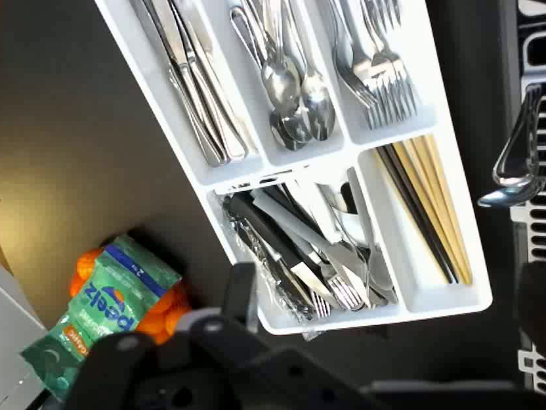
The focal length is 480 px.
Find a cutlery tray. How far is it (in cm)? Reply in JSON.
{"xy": [272, 165], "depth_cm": 51.2}
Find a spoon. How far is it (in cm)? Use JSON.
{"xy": [315, 99], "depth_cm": 48.2}
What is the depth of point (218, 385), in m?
0.111
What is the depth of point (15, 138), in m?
0.630
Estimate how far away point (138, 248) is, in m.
0.656
